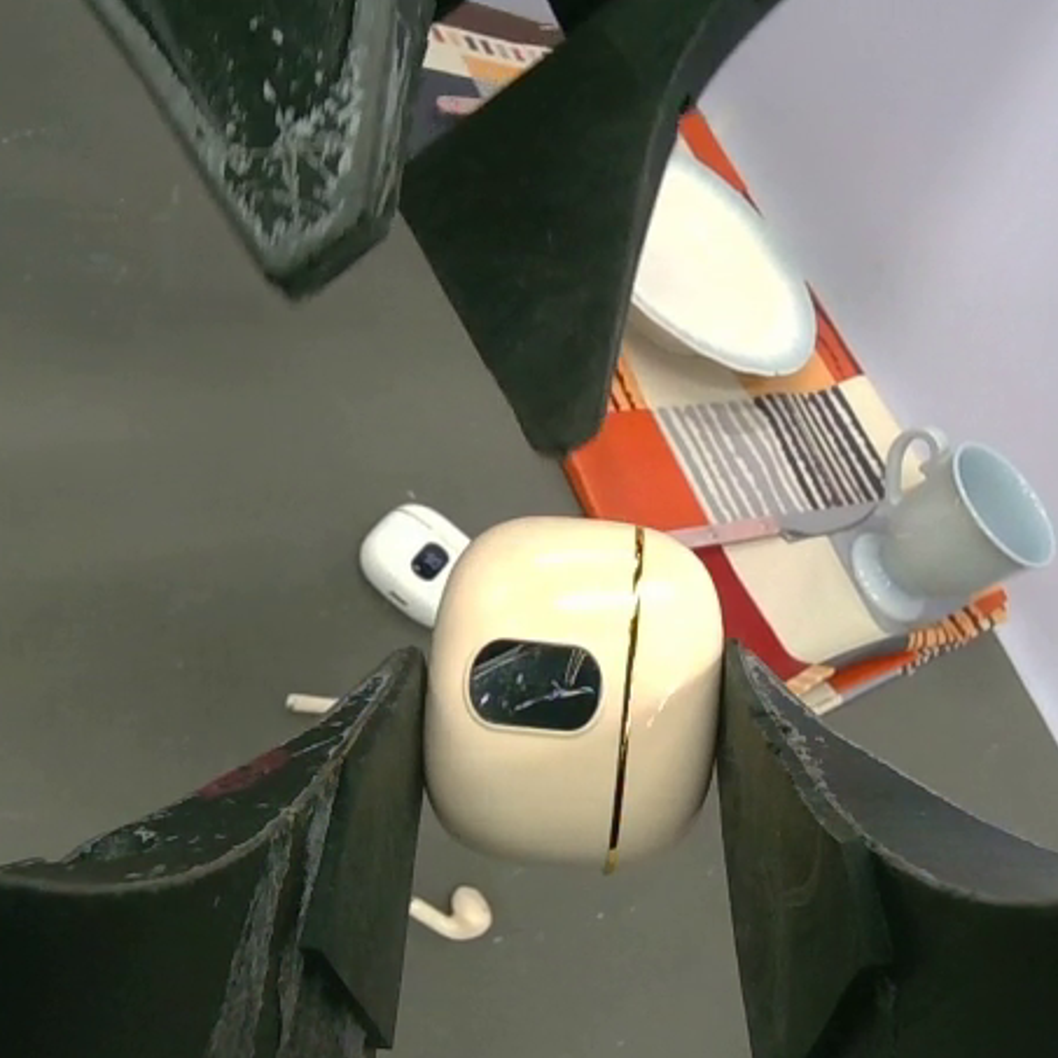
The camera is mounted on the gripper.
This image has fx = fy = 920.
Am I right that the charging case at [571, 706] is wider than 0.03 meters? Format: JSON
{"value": true}
